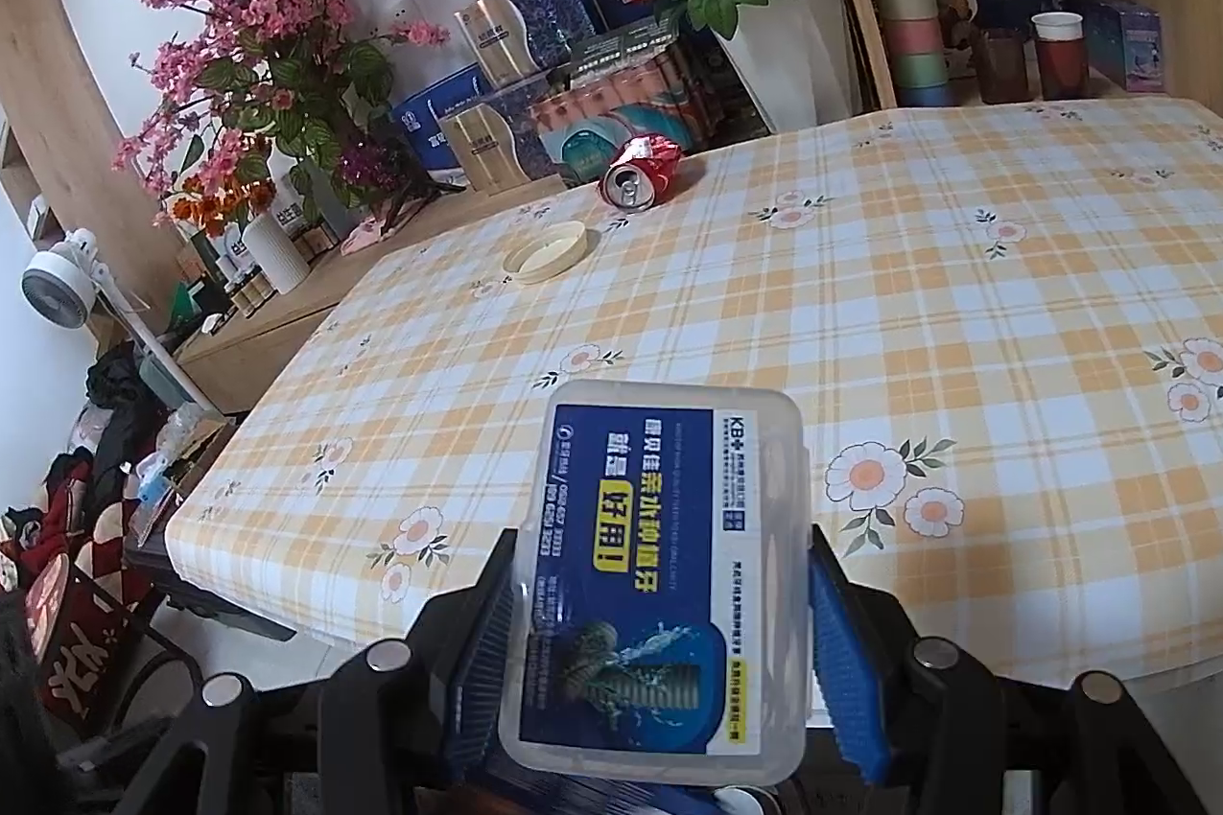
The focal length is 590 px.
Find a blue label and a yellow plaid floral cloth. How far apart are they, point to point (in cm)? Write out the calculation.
Blue label: at (647, 580), depth ~ 9.8 cm
Yellow plaid floral cloth: at (1111, 390), depth ~ 23.6 cm
Difference across the image ~ 23.2 cm
Depth difference = 23.6 - 9.8 = 13.8 cm
Distance = sqrt(difference across the image**2 + depth difference**2) = sqrt(23.2**2 + 13.8**2) = 27.0 cm
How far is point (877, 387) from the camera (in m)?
0.299
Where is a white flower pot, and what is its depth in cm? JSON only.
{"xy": [791, 48], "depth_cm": 56.5}
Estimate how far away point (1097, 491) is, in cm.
20.5
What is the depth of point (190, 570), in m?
0.468
